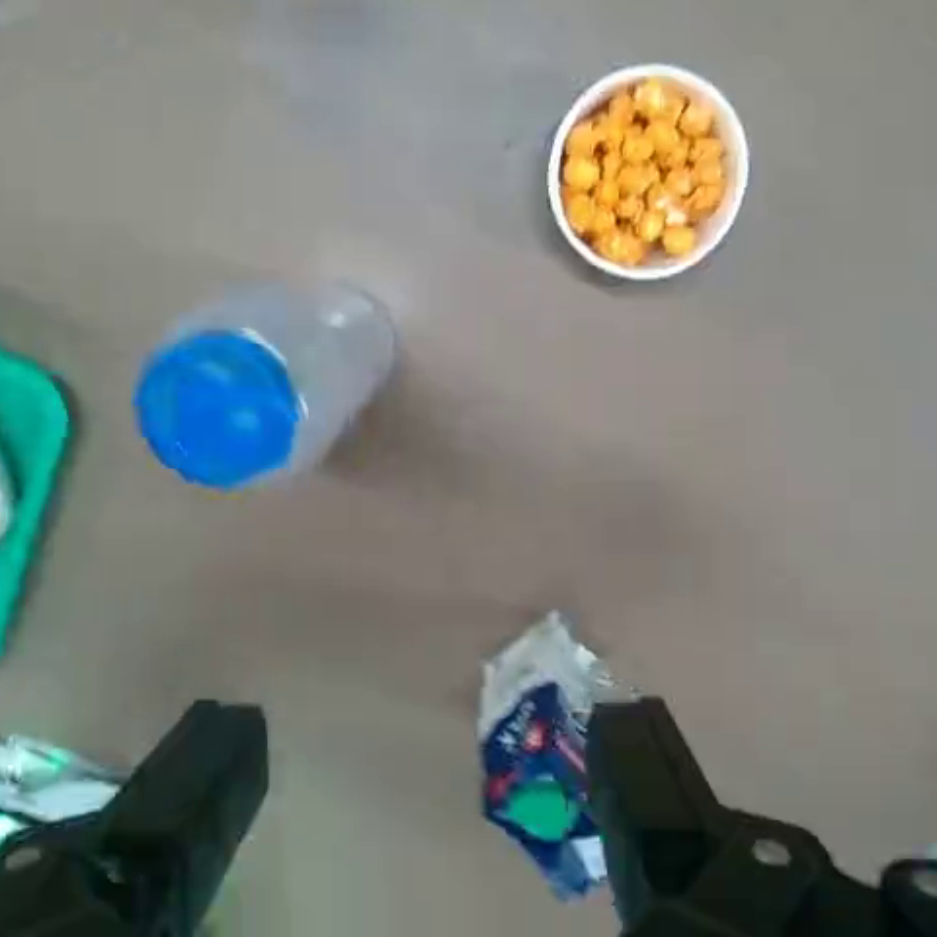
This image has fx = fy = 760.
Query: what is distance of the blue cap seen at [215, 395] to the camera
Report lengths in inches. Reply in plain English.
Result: The depth of the blue cap seen at [215, 395] is 11.7 inches.
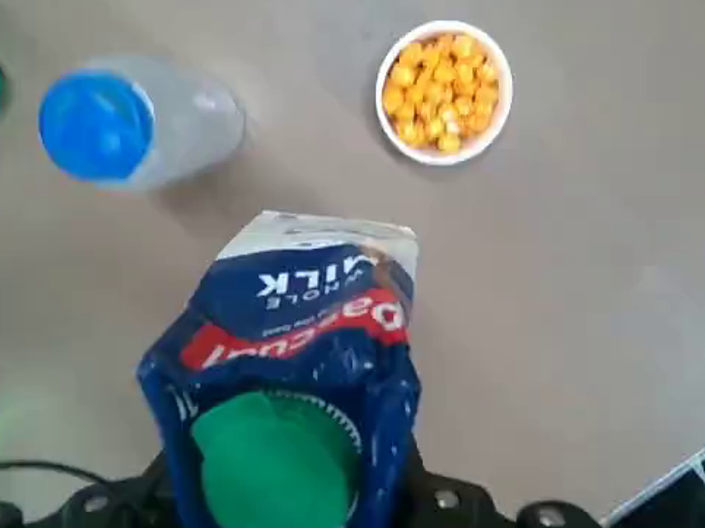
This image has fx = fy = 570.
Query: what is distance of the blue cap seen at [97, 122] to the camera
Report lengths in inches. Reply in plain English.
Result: The depth of the blue cap seen at [97, 122] is 12.5 inches.
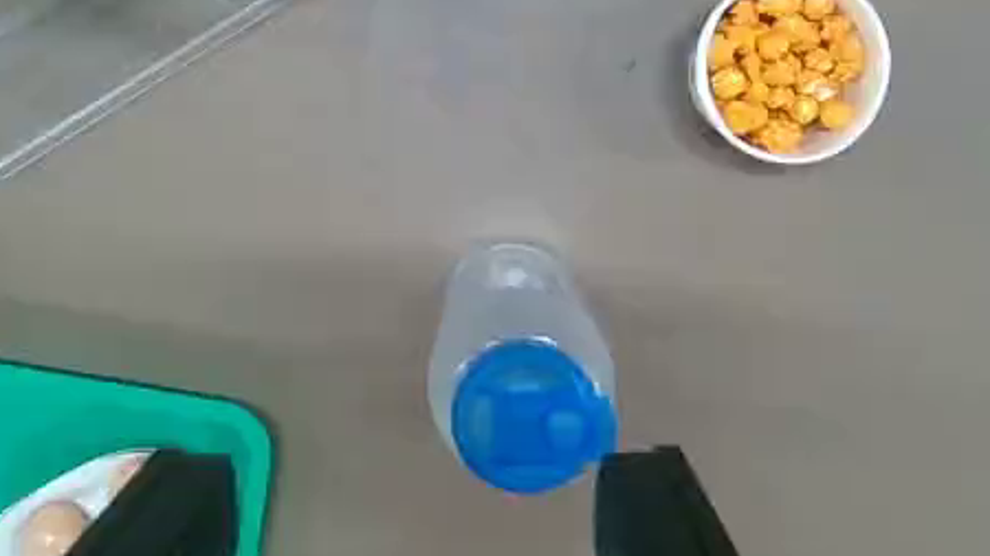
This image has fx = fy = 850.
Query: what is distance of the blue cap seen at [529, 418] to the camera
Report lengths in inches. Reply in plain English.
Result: The depth of the blue cap seen at [529, 418] is 13.8 inches.
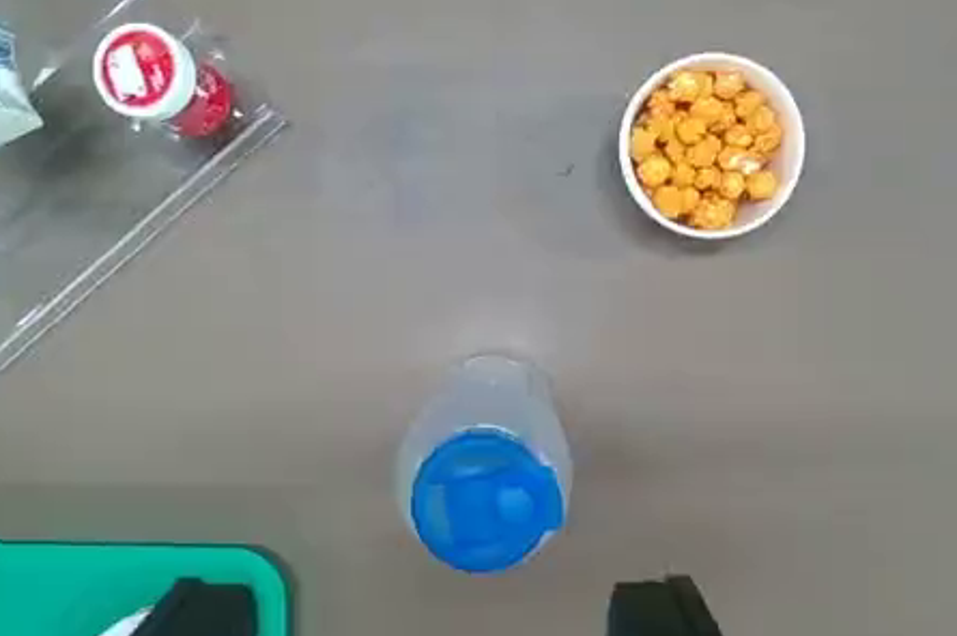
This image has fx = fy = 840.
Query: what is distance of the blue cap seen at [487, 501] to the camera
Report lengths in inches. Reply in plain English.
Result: The depth of the blue cap seen at [487, 501] is 14.3 inches.
